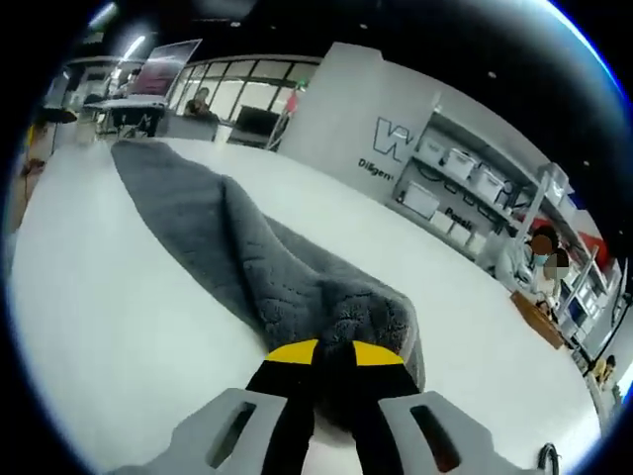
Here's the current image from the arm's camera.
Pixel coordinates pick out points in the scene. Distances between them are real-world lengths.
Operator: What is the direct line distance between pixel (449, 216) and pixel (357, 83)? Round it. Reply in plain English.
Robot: Taking depth into account, pixel (449, 216) and pixel (357, 83) are 211 centimetres apart.
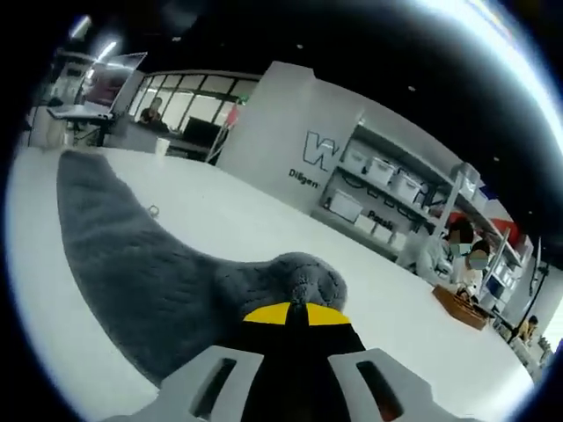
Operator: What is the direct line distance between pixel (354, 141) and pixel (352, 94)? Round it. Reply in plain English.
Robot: Taking depth into account, pixel (354, 141) and pixel (352, 94) are 82 centimetres apart.
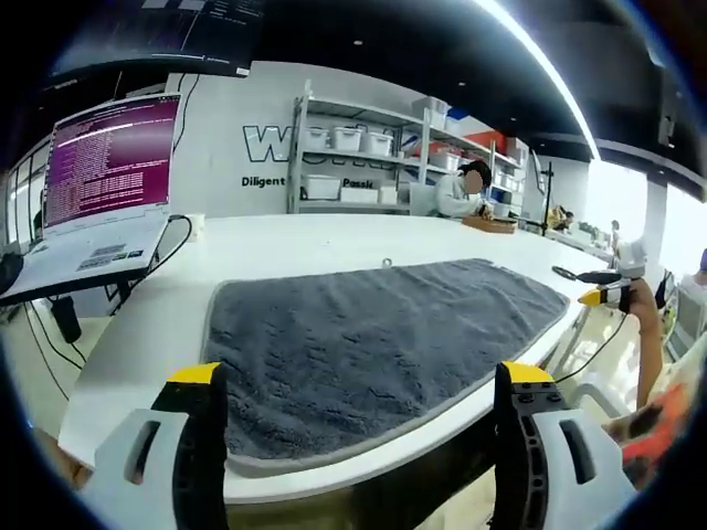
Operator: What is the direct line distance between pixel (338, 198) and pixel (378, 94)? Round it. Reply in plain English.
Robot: Taking depth into account, pixel (338, 198) and pixel (378, 94) are 169 centimetres apart.
